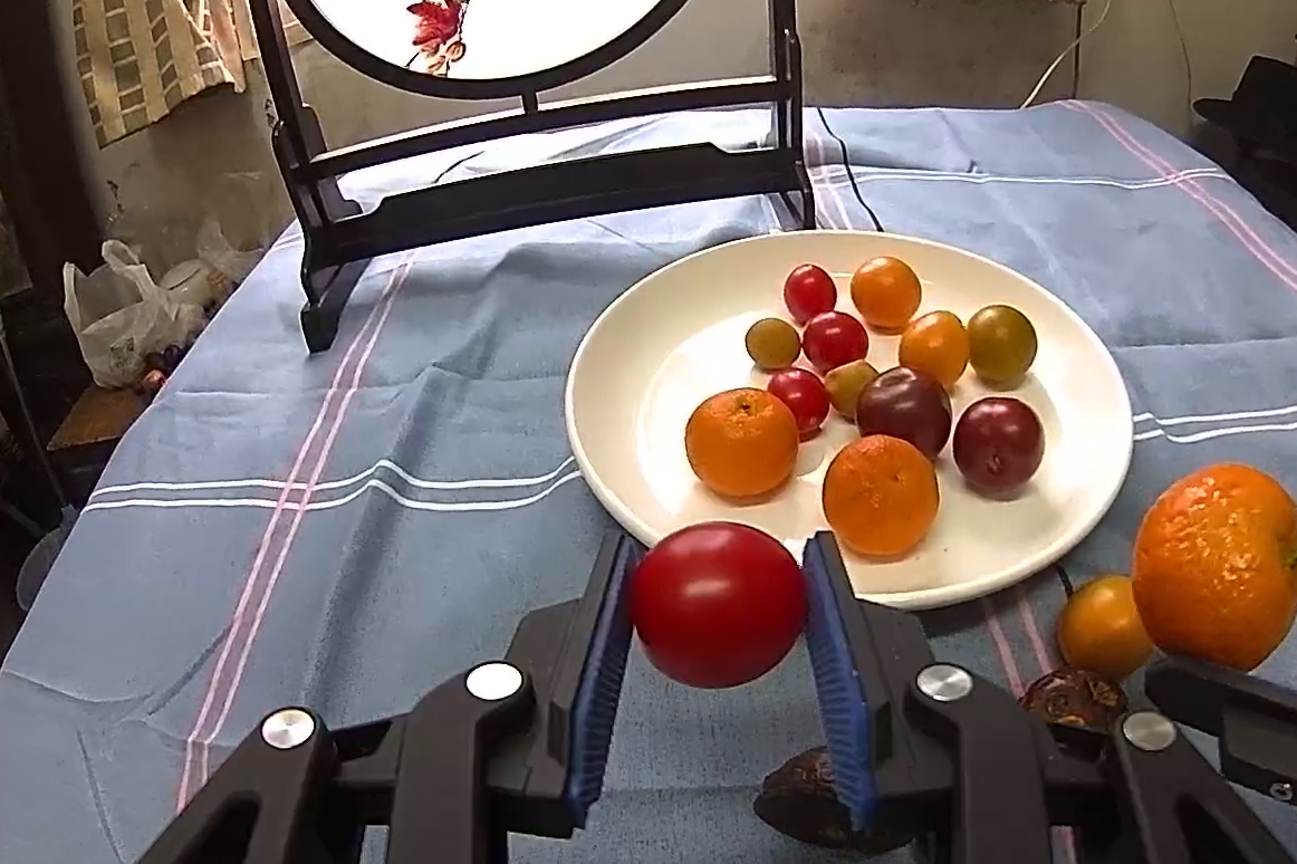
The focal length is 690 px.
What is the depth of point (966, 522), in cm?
25.9
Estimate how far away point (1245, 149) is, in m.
0.963
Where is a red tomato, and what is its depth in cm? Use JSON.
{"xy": [716, 600], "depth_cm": 10.3}
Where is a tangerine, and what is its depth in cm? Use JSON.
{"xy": [883, 495], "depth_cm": 23.5}
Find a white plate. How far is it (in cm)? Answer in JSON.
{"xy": [666, 343], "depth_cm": 35.4}
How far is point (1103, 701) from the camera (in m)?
0.178
